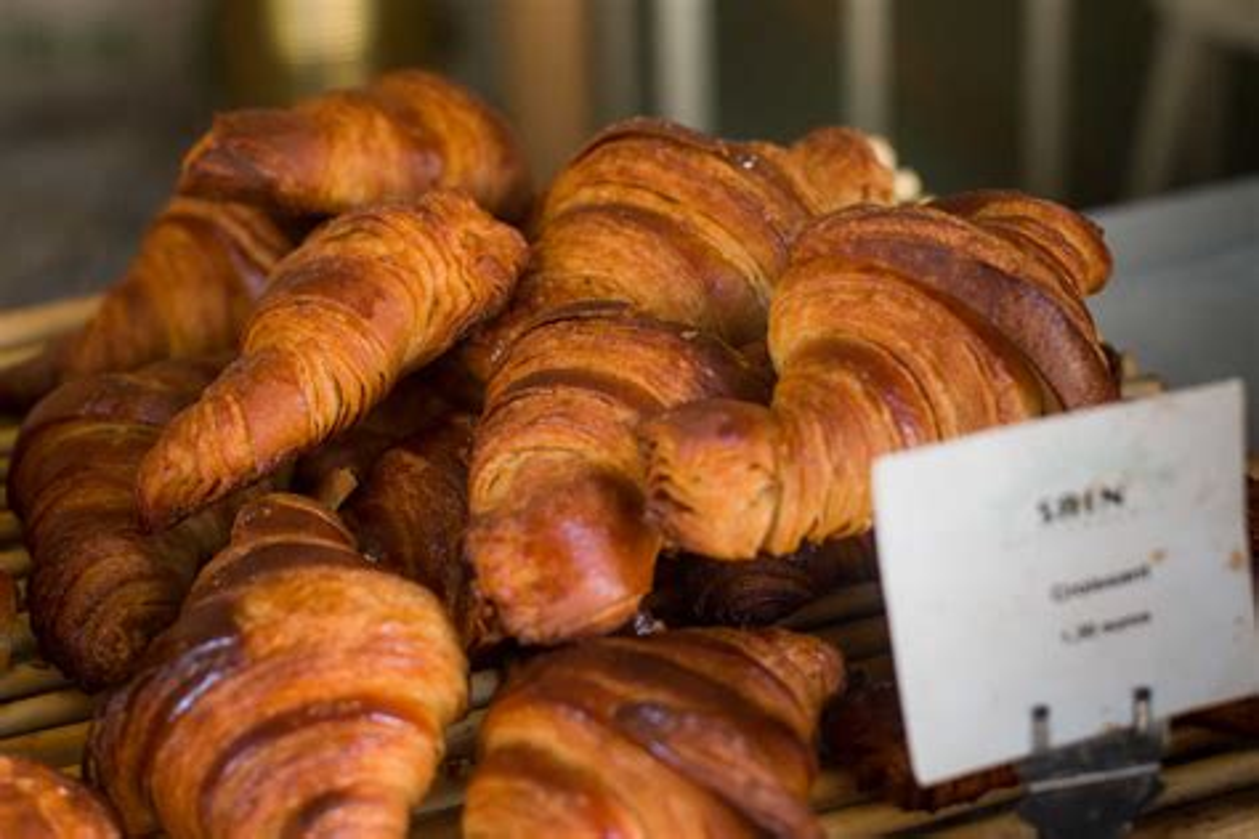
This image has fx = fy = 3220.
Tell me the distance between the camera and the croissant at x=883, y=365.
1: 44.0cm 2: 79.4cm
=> 2: 79.4cm
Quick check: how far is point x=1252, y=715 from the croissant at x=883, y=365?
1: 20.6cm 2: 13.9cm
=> 2: 13.9cm
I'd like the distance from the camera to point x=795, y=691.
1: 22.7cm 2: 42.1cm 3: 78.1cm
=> 3: 78.1cm
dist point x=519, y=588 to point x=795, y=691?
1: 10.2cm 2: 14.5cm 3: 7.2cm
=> 3: 7.2cm
